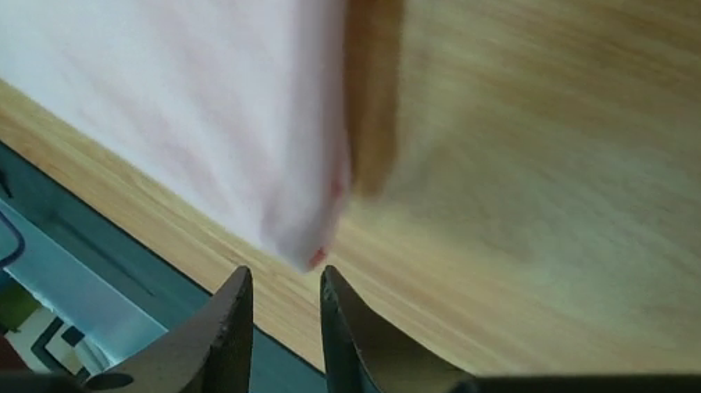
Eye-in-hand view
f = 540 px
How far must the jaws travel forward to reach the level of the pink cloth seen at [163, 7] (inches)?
1.6
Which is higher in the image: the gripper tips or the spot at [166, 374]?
the gripper tips
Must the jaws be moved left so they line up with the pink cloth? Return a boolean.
true
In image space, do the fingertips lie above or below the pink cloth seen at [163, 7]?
below
